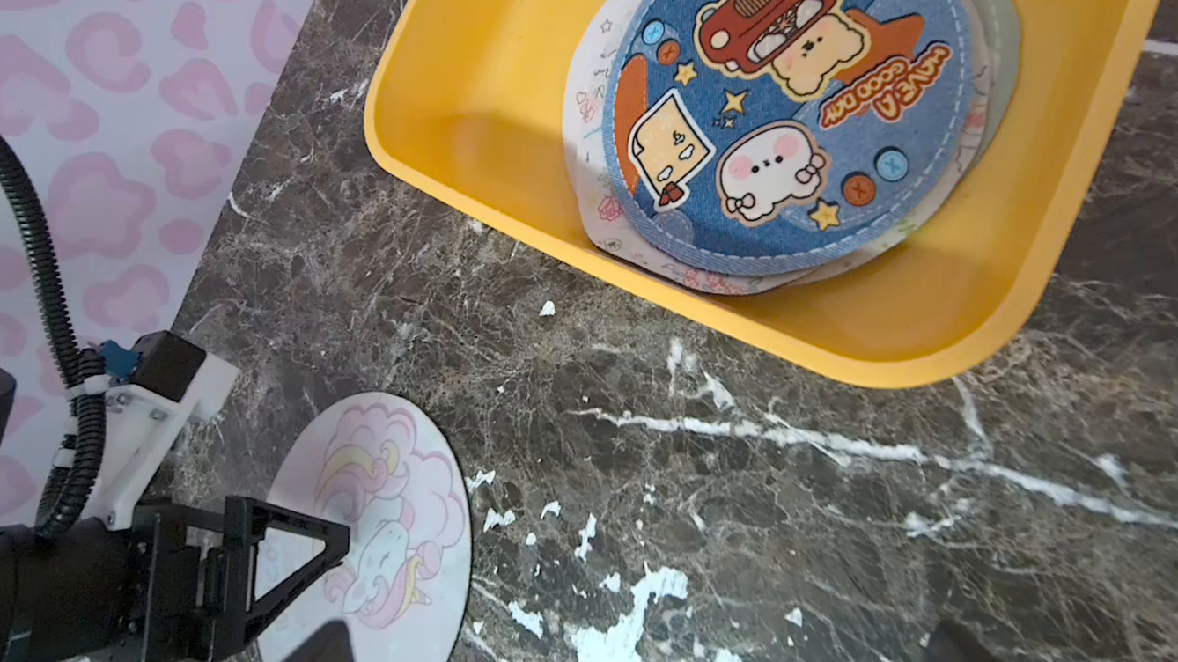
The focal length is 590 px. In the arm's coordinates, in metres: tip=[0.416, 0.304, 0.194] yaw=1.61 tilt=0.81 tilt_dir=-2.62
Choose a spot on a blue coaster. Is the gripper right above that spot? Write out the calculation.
Blue coaster: at (789, 104)
Where the gripper would land: (833, 477)
Offset right in the picture ≈ -0.008 m
Offset up in the picture ≈ 0.159 m
Picture right, in the arm's axes = (cos(yaw), sin(yaw)) = (cos(1.61), sin(1.61)) = (-0.039, 0.999)
Picture up, in the arm's axes = (-sin(yaw), cos(yaw)) = (-0.999, -0.039)
Move = offset right · picture right + offset up · picture up = -0.008 · (-0.039, 0.999) + 0.159 · (-0.999, -0.039) = (-0.159, -0.014) m
New position = tip + move = (0.416, 0.304) + (-0.159, -0.014) = (0.257, 0.290) m
Length of the move = √((-0.159)² + (-0.014)²) = 0.160 m
Lined up (within 0.02 m)? 0.160 ≥ 0.02, so no
